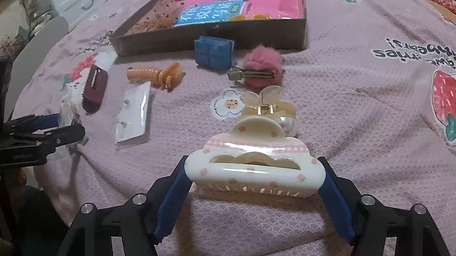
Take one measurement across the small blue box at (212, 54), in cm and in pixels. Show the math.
Actual span: about 3.4 cm
Edges: (211, 68), (215, 37)
Span in pixels = sqrt((215 - 211)^2 + (68 - 37)^2) = 31 px
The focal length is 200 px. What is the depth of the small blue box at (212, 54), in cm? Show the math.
Distance = focal length * actual span / span in pixels = 200 * 3.4 / 31 = 21.9 cm
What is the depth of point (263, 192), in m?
0.103
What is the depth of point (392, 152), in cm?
12.3
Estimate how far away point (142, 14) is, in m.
0.320
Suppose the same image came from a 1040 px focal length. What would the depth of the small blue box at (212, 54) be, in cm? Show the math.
Distance = focal length * actual span / span in pixels = 1040 * 3.4 / 31 = 114.1 cm
